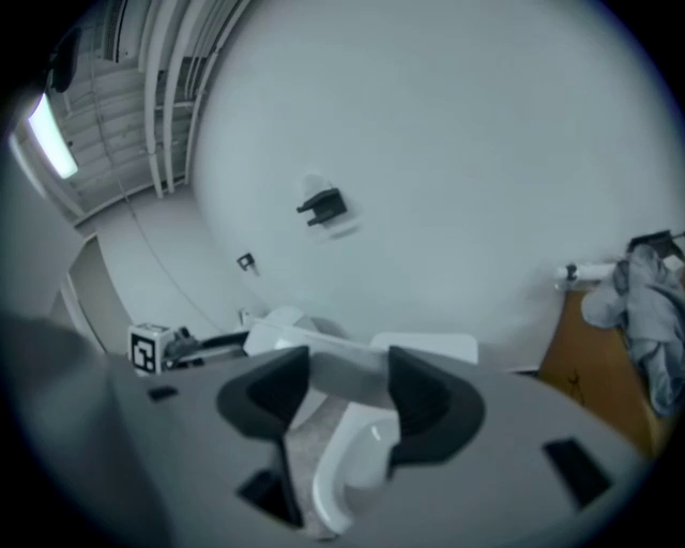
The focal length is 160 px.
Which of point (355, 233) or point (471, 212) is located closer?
point (471, 212)

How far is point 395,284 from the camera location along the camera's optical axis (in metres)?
0.663

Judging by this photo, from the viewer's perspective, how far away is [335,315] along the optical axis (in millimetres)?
1048

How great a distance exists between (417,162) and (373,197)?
0.619 feet

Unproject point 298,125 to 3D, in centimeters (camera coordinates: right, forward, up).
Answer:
(-19.7, 52.5, 59.9)

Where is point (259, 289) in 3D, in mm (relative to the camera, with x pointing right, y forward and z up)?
(-992, 1723, -234)

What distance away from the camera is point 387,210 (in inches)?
20.81

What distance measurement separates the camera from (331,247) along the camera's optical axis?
30.17 inches

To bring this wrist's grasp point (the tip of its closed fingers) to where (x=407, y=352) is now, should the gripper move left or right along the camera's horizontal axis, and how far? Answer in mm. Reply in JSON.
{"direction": "right", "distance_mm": 42}

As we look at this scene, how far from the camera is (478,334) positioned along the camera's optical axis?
0.538m

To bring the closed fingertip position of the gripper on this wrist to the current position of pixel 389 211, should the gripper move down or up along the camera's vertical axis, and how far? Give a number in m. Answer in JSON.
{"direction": "up", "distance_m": 0.253}

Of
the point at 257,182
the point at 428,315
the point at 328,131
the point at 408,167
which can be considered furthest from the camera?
the point at 257,182

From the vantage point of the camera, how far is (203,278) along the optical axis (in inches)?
73.89

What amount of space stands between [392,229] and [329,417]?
1173mm

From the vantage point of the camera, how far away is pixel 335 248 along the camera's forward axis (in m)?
0.754

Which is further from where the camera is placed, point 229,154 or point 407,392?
point 229,154

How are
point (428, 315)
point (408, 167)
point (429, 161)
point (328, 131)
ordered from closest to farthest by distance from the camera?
1. point (429, 161)
2. point (408, 167)
3. point (328, 131)
4. point (428, 315)

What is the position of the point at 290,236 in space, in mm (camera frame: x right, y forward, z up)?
(-320, 901, 195)

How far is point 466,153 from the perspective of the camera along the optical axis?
0.316 meters

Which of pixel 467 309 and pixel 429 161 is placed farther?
pixel 467 309

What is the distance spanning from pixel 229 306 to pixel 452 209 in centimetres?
270.7

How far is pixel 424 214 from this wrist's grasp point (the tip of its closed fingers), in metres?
0.499

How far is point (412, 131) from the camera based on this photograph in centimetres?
35.9

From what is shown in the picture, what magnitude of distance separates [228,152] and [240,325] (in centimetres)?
167.6

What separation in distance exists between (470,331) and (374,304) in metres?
0.461

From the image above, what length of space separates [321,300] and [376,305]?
409 millimetres

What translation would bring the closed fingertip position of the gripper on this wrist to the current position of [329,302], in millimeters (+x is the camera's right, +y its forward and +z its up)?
(-98, 910, -160)
